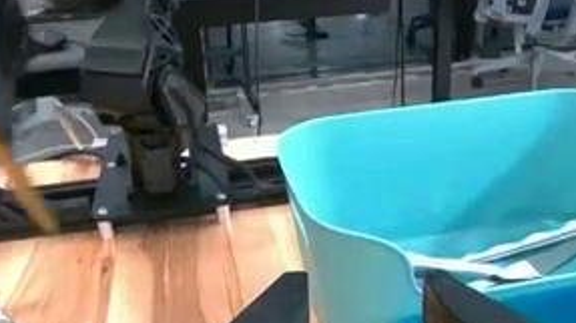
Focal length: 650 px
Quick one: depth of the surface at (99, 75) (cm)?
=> 54.0cm.
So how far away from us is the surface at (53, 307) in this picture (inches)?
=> 19.5in.
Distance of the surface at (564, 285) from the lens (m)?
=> 0.355m.
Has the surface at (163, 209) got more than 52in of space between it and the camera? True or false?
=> False.
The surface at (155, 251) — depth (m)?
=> 0.561m.
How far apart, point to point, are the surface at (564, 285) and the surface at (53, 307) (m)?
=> 0.364m.
